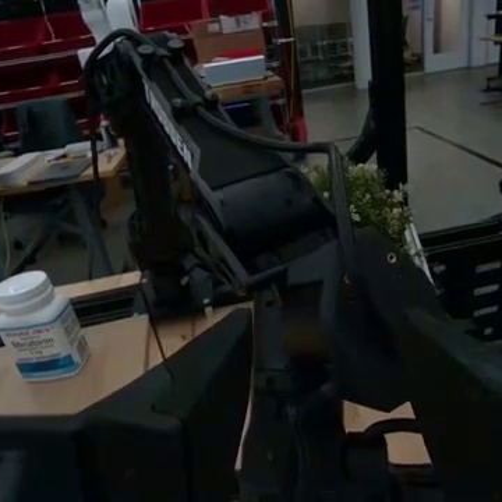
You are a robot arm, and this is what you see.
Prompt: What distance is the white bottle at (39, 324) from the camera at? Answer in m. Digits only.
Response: 0.348

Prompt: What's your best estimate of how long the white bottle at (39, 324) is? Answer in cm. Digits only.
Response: 9.0

